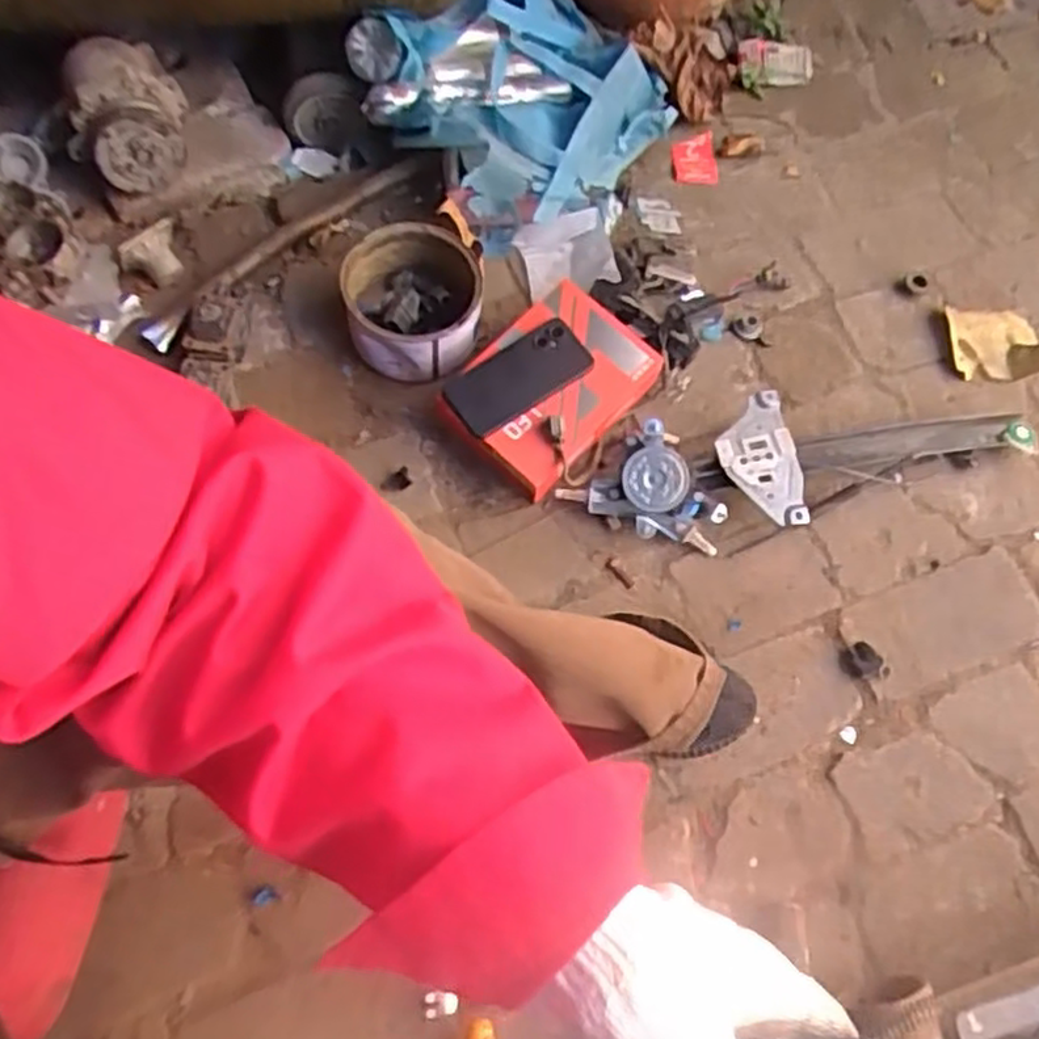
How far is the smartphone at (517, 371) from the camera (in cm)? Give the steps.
Edges: (456, 417), (579, 340)
Real span across the view ≈ 15.8 cm
Span in the image = √((579 − 456)² + (417 − 340)²) = 145 px
Focal length ≈ 870 px
Depth = focal length × real span ÷ span in the image = 870 × 15.8 ÷ 145 = 94.8 cm
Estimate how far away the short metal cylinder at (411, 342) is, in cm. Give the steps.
Edges: (411, 221), (411, 383)
Real span across the view ≈ 18.3 cm
Span in the image = 383 − 221 = 162 px
Depth = focal length × real span ÷ span in the image = 870 × 18.3 ÷ 162 = 98.3 cm
